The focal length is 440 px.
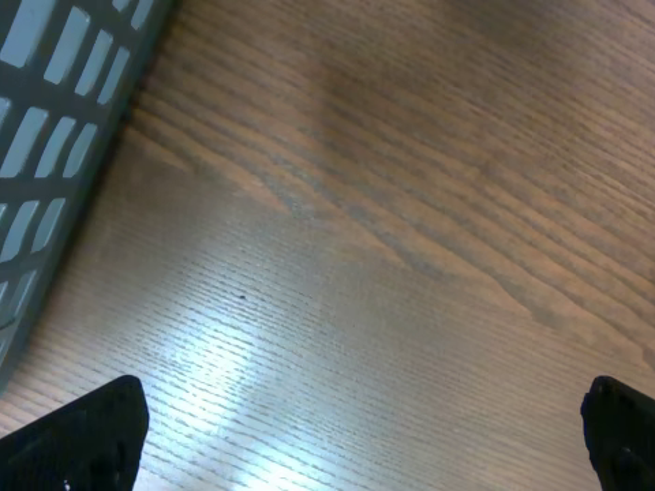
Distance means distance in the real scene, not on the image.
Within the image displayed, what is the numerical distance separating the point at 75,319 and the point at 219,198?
109mm

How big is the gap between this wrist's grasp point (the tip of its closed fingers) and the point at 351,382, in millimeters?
181

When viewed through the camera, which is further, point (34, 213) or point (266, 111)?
point (266, 111)

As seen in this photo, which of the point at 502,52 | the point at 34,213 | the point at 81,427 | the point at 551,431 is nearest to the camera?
the point at 81,427

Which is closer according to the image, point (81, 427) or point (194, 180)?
point (81, 427)

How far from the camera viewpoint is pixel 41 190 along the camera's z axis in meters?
0.185

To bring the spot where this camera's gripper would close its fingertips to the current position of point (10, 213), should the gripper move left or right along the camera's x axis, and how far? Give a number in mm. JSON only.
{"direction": "left", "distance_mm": 122}

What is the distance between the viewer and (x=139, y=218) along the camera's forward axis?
0.259m

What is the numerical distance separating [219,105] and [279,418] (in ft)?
0.612

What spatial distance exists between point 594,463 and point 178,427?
0.243 metres

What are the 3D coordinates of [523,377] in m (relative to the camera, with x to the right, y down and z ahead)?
(0.123, 0.083, 0.269)

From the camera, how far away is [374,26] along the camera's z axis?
0.249 m

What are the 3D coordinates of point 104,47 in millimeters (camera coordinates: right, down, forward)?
(-87, -78, 179)

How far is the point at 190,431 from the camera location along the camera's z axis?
0.272 meters

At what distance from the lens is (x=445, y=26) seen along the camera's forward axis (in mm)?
249

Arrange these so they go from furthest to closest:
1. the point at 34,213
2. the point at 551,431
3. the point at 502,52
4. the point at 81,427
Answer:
the point at 551,431, the point at 502,52, the point at 34,213, the point at 81,427

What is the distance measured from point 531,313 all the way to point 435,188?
0.098 meters

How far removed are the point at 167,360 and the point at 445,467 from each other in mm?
184

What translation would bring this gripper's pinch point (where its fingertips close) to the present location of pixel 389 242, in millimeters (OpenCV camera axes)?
(31, -36, 166)

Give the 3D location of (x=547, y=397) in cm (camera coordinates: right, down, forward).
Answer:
(14.0, 9.7, 27.1)

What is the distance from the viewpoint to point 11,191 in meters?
0.164

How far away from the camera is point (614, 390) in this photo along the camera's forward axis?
7.9 centimetres

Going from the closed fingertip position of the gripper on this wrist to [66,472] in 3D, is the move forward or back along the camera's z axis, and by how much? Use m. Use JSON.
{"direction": "back", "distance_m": 0.019}

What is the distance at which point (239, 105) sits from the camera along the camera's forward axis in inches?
9.98

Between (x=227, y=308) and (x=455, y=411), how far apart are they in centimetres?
15.4

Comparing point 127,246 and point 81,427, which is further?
point 127,246

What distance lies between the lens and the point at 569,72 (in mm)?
252
